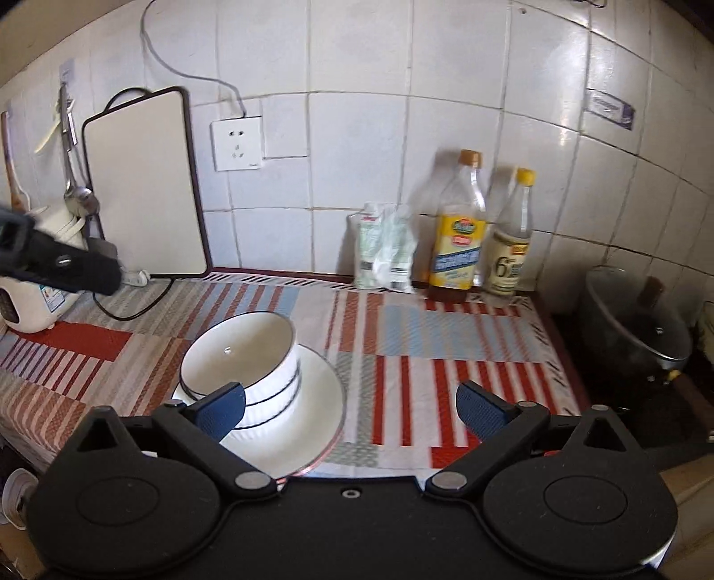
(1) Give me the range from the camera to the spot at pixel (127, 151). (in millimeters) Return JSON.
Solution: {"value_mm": 458}
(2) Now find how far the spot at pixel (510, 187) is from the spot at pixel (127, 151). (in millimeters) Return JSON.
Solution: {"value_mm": 681}
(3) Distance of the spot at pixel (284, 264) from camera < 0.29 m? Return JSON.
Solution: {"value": false}
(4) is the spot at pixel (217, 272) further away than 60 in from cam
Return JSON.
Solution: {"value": false}
